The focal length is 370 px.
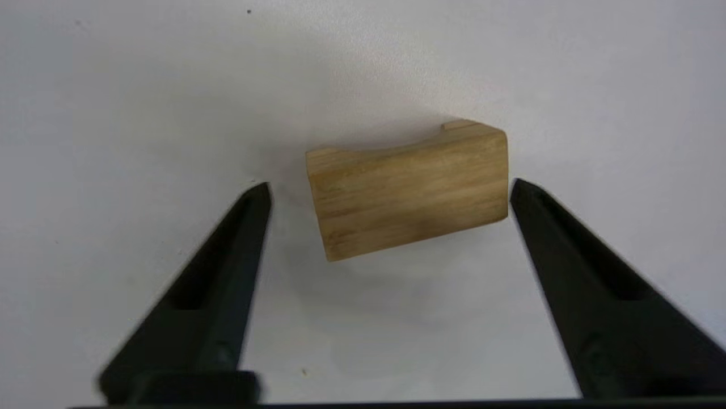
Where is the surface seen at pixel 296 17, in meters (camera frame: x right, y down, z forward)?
(-0.022, -0.058, 0.111)

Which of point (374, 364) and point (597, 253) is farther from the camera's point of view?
point (374, 364)

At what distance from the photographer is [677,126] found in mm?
149

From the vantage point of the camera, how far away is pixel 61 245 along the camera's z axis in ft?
0.398

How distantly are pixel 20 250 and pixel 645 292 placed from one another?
7.04 inches

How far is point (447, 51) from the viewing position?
0.402 ft

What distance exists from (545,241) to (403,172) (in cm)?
4.4

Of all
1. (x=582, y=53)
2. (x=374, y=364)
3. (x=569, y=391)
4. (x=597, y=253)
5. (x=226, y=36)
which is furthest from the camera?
(x=569, y=391)

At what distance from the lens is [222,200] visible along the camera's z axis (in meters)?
0.126

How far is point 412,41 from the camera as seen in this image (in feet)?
0.391

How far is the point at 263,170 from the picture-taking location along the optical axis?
125mm

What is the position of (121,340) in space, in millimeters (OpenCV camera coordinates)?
(-93, 49, 137)

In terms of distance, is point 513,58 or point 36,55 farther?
point 513,58

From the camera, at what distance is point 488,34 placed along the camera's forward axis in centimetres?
12.3

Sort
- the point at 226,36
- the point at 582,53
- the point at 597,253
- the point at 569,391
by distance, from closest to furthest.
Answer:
the point at 597,253, the point at 226,36, the point at 582,53, the point at 569,391

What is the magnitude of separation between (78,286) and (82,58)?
7.6 cm

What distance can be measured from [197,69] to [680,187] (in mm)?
199

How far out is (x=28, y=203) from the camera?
11.5cm

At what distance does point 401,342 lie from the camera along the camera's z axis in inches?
6.37

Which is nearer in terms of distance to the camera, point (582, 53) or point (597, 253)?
point (597, 253)

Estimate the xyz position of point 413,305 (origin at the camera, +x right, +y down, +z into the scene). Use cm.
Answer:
(1.9, 4.1, 15.6)

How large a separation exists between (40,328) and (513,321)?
0.621 feet

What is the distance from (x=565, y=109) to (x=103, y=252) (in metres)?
0.174
